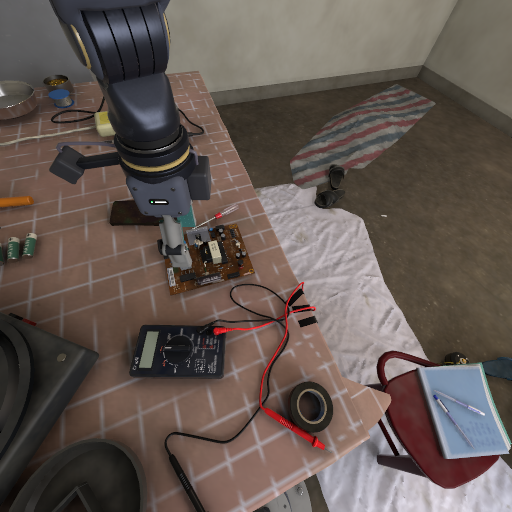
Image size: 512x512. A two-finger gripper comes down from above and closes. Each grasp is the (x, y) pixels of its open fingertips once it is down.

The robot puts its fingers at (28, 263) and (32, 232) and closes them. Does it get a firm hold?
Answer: Yes

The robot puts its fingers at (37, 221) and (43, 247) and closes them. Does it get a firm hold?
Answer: No

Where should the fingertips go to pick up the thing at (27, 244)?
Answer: [[26, 264], [40, 230]]

